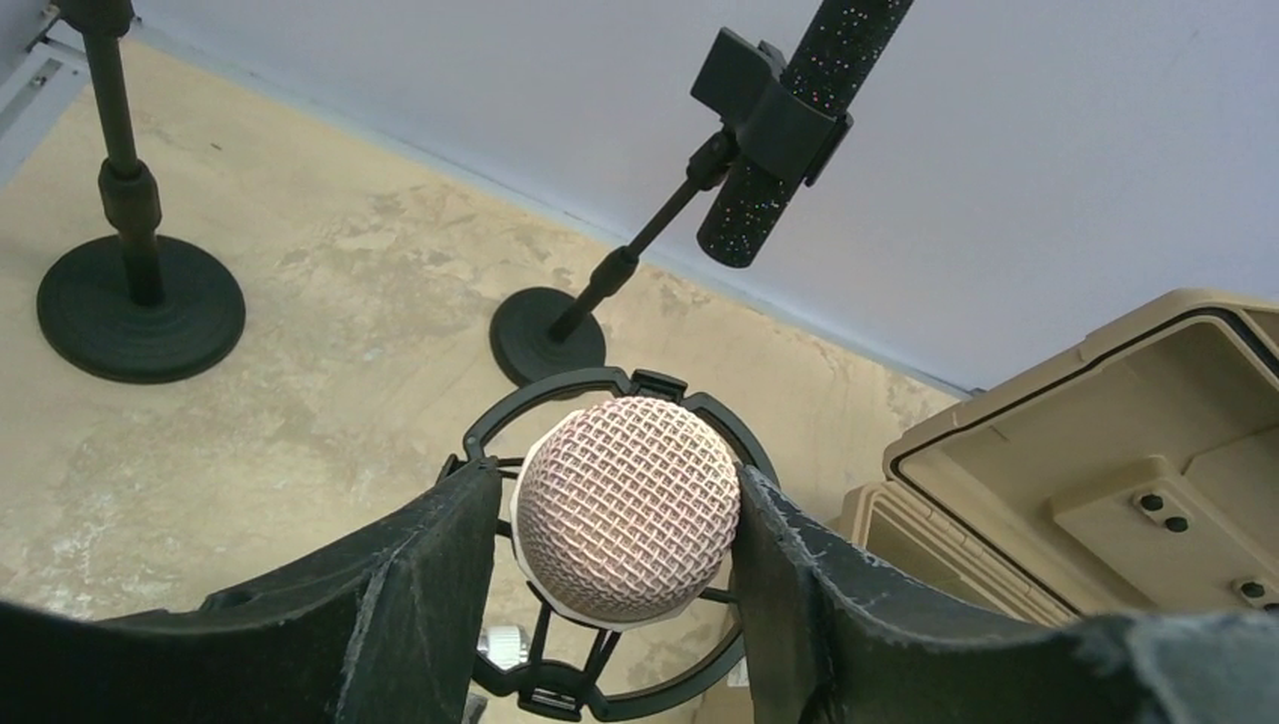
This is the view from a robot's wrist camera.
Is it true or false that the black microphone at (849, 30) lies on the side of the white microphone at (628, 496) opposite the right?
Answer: False
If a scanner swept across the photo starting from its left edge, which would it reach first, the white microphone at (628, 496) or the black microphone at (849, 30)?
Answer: The white microphone
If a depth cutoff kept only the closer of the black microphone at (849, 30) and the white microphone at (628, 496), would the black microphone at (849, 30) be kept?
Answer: No
